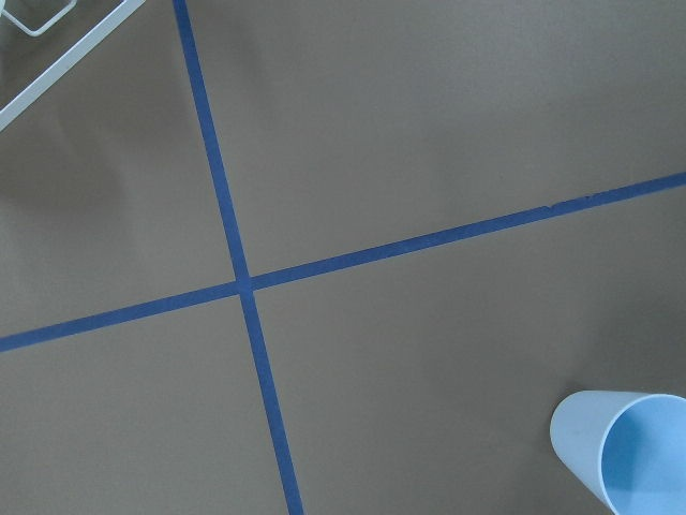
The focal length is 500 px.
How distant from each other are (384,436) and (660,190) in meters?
0.280

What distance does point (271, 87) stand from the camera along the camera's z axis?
0.377 m

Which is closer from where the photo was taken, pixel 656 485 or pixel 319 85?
pixel 656 485

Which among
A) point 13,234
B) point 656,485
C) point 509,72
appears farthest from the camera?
point 509,72

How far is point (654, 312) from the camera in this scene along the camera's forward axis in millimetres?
370

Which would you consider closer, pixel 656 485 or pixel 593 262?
pixel 656 485

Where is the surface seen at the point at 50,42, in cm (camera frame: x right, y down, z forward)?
(-21.8, -16.2, 37.0)

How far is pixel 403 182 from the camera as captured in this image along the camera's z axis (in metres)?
0.373

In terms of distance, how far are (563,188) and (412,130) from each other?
0.402 ft

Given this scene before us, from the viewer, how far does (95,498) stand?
341 millimetres

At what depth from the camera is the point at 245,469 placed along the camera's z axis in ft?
1.139

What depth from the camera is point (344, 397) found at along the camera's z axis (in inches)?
13.97

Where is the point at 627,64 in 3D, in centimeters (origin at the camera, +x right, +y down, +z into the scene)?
(22.4, -15.4, 39.1)

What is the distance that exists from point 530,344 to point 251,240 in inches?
8.55

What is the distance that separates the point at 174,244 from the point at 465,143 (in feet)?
0.753

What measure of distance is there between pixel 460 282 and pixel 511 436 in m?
0.115

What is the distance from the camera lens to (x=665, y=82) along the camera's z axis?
0.391 meters

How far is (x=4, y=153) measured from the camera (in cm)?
36.3

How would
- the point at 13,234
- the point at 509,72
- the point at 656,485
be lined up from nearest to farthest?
the point at 656,485, the point at 13,234, the point at 509,72

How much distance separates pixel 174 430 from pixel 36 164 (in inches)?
8.55

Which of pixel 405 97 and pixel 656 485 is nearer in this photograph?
pixel 656 485

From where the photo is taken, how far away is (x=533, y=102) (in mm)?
384

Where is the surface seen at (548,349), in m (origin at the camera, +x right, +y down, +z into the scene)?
(0.150, 0.065, 0.364)
